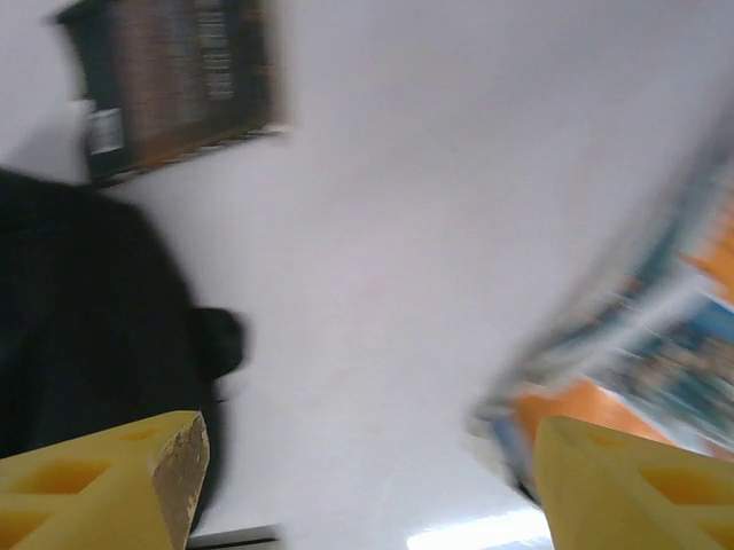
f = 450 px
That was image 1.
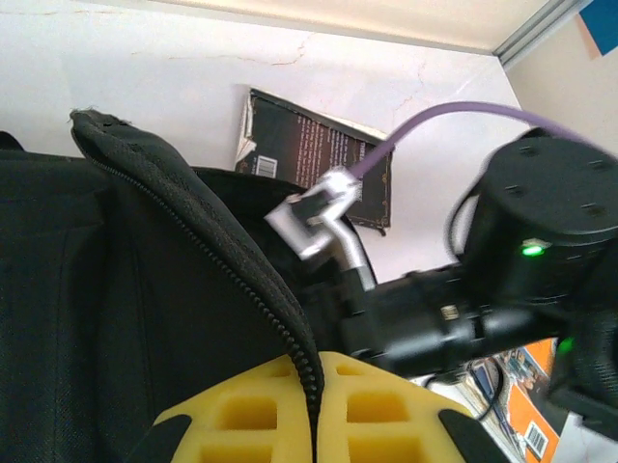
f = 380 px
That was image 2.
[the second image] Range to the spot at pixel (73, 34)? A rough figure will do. 41 cm
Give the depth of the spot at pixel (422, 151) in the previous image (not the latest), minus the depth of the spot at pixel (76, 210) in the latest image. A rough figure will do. -3 cm
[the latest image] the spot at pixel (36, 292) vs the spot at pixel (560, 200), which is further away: The spot at pixel (36, 292)
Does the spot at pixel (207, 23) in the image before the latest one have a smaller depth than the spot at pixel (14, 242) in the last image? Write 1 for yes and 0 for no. 0
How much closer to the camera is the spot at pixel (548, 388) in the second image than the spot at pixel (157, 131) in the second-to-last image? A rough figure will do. 13 cm
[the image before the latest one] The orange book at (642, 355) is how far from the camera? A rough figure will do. 18 cm
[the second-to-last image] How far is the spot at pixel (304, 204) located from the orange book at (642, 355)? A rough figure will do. 19 cm
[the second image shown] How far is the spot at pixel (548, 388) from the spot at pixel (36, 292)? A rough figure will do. 30 cm
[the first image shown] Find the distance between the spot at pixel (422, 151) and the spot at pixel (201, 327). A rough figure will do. 19 cm
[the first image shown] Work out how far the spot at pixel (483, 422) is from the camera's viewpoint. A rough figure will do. 22 cm
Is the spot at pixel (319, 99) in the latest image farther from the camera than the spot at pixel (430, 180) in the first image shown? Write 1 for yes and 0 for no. 1
